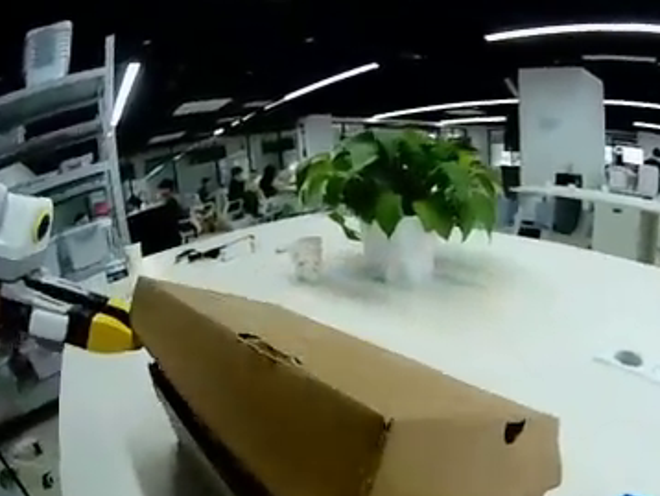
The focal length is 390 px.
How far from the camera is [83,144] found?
3237mm

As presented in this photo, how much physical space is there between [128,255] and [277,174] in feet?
17.227

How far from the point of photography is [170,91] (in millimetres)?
4977

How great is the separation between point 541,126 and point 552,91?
0.606 meters

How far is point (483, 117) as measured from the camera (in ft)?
19.274

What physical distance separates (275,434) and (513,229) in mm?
4463

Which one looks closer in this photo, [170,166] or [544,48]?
[544,48]

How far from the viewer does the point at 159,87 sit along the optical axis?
4.700 meters

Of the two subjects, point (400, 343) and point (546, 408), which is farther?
point (400, 343)

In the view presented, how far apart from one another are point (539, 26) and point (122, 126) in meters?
5.942

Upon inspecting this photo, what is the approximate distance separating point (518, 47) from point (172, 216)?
466.7cm

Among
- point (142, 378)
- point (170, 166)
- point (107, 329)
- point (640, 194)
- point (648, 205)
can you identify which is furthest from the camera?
point (170, 166)

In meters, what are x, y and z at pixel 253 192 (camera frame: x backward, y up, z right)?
(-6.061, 0.901, -1.202)

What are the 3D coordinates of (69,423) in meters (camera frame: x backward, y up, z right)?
(-0.378, -0.190, -0.341)

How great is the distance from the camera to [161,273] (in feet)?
3.714

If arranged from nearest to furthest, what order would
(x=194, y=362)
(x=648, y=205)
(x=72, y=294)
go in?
1. (x=194, y=362)
2. (x=72, y=294)
3. (x=648, y=205)

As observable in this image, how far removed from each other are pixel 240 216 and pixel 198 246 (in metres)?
4.591

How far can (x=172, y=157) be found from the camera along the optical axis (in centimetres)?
644.5

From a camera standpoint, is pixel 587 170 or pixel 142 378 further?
pixel 587 170

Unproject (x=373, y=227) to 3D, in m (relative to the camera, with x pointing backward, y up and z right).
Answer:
(-0.718, 0.038, 0.079)

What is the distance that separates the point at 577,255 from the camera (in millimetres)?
855

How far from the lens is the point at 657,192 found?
153.14 inches

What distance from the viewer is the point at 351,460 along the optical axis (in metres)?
0.083
